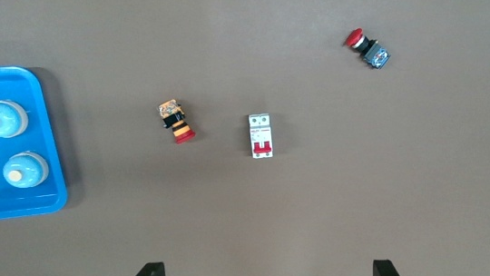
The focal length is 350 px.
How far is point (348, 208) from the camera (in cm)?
73.2
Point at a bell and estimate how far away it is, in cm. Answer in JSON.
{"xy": [22, 170], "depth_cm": 60.0}
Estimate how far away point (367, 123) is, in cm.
69.3
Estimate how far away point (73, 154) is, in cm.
64.6
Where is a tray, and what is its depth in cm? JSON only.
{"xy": [49, 144], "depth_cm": 60.7}
